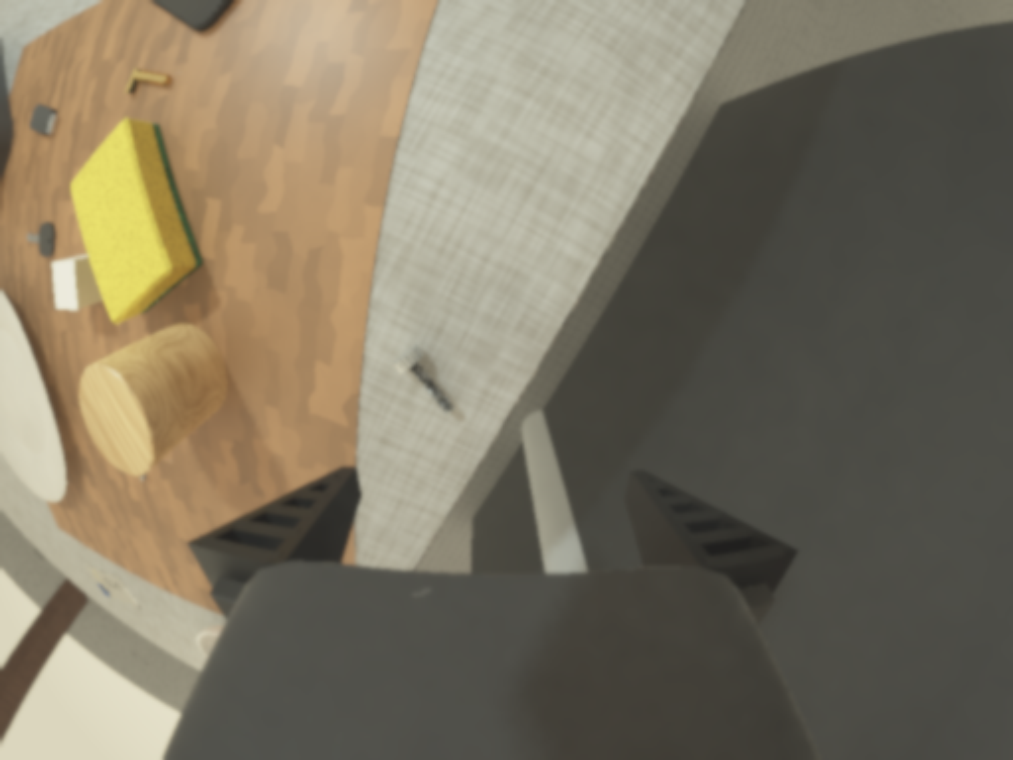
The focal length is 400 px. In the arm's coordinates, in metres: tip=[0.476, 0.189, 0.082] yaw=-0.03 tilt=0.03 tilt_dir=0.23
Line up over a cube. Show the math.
Cube: pixel (76, 284)
Going straight down, the gripper lands at: (489, 373)
Error right in the image ≈ -0.240 m
Error up in the image ≈ 0.064 m
Image right, in the arm's axes = (cos(yaw), sin(yaw)) = (cos(-0.03), sin(-0.03)) = (1.000, -0.030)
Image up, in the arm's axes = (-sin(yaw), cos(yaw)) = (0.030, 1.000)
Move = error right * image right + error up * image up = -0.240 * (1.000, -0.030) + 0.064 * (0.030, 1.000) = (-0.238, 0.071) m
Target = tip + move = (0.476, 0.189) + (-0.238, 0.071) = (0.238, 0.260) m
Distance to move = sqrt((-0.238)^2 + 0.071^2) = 0.248 m
Lined up before the move (within 0.02 m)? 0.248 >= 0.02, so no
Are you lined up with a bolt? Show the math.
Bolt: pixel (422, 377)
Going straight down, the gripper lands at: (489, 373)
Error right in the image ≈ -0.031 m
Error up in the image ≈ 0.001 m
Image right, in the arm's axes = (cos(yaw), sin(yaw)) = (cos(-0.03), sin(-0.03)) = (1.000, -0.030)
Image up, in the arm's axes = (-sin(yaw), cos(yaw)) = (0.030, 1.000)
Move = error right * image right + error up * image up = -0.031 * (1.000, -0.030) + 0.001 * (0.030, 1.000) = (-0.031, 0.002) m
Target = tip + move = (0.476, 0.189) + (-0.031, 0.002) = (0.445, 0.191) m
Distance to move = sqrt((-0.031)^2 + 0.002^2) = 0.031 m
Lined up (within 0.02 m)? 0.031 >= 0.02, so no
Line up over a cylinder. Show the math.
Cylinder: pixel (153, 396)
Going straight down, the gripper lands at: (489, 373)
Error right in the image ≈ -0.147 m
Error up in the image ≈ 0.011 m (as if seen from straight overhead; perspective puts the point's pixel below the landing spot)
Image right, in the arm's axes = (cos(yaw), sin(yaw)) = (cos(-0.03), sin(-0.03)) = (1.000, -0.030)
Image up, in the arm's axes = (-sin(yaw), cos(yaw)) = (0.030, 1.000)
Move = error right * image right + error up * image up = -0.147 * (1.000, -0.030) + 0.011 * (0.030, 1.000) = (-0.147, 0.015) m
Target = tip + move = (0.476, 0.189) + (-0.147, 0.015) = (0.329, 0.204) m
Distance to move = sqrt((-0.147)^2 + 0.015^2) = 0.148 m
Lined up before the move (within 0.02 m)? 0.148 >= 0.02, so no
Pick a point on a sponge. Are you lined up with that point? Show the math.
Sponge: pixel (133, 220)
Going straight down, the gripper lands at: (489, 373)
Error right in the image ≈ -0.176 m
Error up in the image ≈ 0.089 m
Image right, in the arm's axes = (cos(yaw), sin(yaw)) = (cos(-0.03), sin(-0.03)) = (1.000, -0.030)
Image up, in the arm's axes = (-sin(yaw), cos(yaw)) = (0.030, 1.000)
Move = error right * image right + error up * image up = -0.176 * (1.000, -0.030) + 0.089 * (0.030, 1.000) = (-0.173, 0.094) m
Target = tip + move = (0.476, 0.189) + (-0.173, 0.094) = (0.303, 0.283) m
Distance to move = sqrt((-0.173)^2 + 0.094^2) = 0.197 m
Lined up (within 0.02 m)? 0.197 >= 0.02, so no
